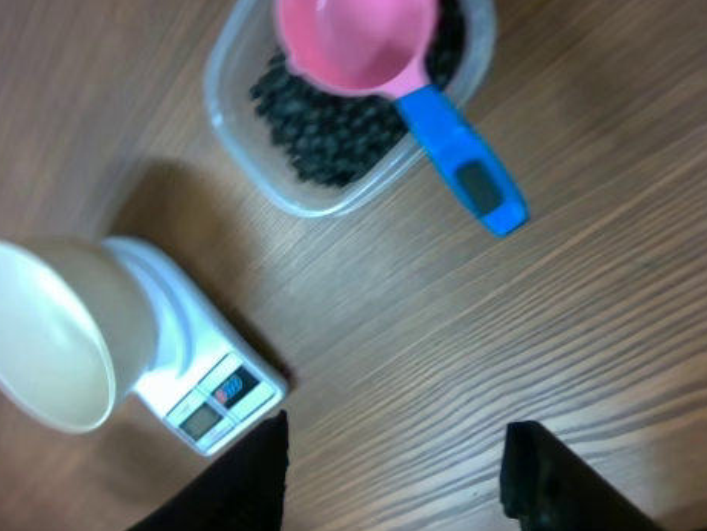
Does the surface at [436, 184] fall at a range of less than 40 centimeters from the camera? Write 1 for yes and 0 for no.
1
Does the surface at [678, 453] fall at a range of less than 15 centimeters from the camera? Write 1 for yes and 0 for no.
0
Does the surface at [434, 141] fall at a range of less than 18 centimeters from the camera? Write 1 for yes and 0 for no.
0
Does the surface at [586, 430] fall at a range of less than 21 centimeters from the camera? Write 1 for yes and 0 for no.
0
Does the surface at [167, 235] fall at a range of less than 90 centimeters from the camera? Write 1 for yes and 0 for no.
1
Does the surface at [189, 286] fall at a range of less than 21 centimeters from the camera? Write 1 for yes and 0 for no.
0
